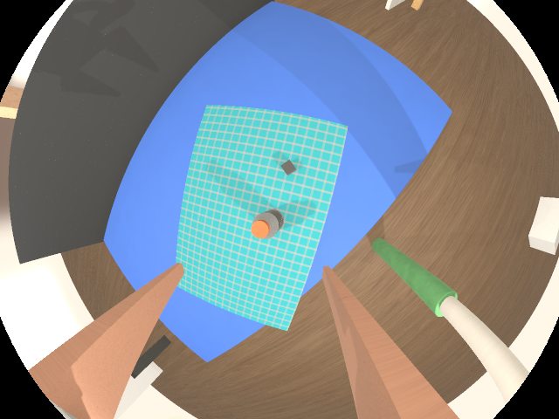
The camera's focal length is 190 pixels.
- From the camera, how far is the bottle at (267, 224)?
- 30.9 centimeters
- From the camera, how far is the block at (288, 167)?
- 37.8 centimeters
- From the camera, how far is pixel (250, 310)?
- 45.0 centimeters
